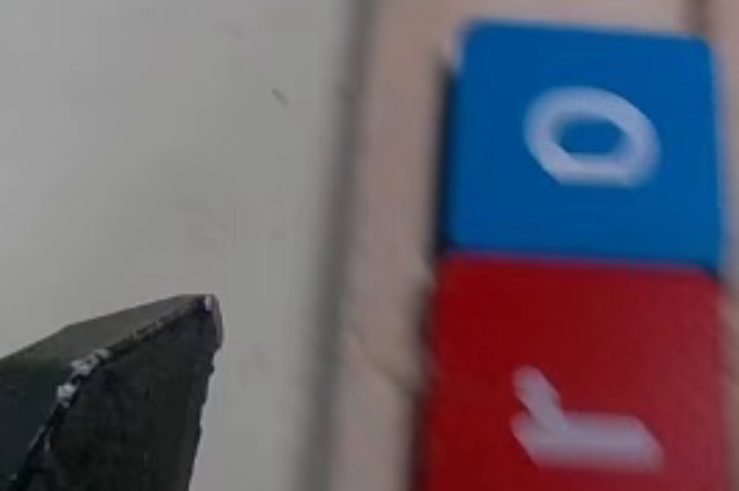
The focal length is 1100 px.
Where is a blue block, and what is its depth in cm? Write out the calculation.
Position in the image: (584, 142)
Endpoints: (451, 133), (720, 155)
Apparent size = √((720 - 451)² + (155 - 133)²) = 270 px
True size ≈ 3.1 cm
Distance = focal length · true size / apparent size = 1100 · 3.1 / 270 = 12.6 cm
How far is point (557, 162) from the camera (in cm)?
12.2
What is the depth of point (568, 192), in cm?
12.1
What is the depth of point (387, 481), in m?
0.11
